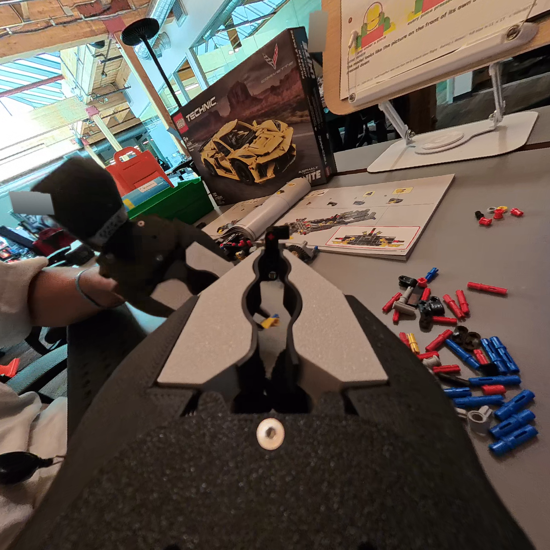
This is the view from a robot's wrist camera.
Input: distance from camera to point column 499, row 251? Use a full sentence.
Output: From the lens, point column 499, row 251 is about 8.3 inches away.
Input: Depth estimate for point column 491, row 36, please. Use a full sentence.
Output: From the viewpoint of this photo, point column 491, row 36 is 10.1 inches away.
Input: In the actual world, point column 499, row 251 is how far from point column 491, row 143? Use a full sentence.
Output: The segment joining point column 499, row 251 and point column 491, row 143 has a length of 10.5 inches.
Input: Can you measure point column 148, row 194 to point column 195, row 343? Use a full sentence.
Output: Between point column 148, row 194 and point column 195, row 343, the distance is 58.0 inches.
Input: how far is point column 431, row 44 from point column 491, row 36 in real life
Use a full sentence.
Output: Measured point to point, point column 491, row 36 and point column 431, row 44 are 2.7 inches apart.
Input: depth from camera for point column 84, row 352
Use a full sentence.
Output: From the look of it, point column 84, row 352 is 12.9 inches from the camera.
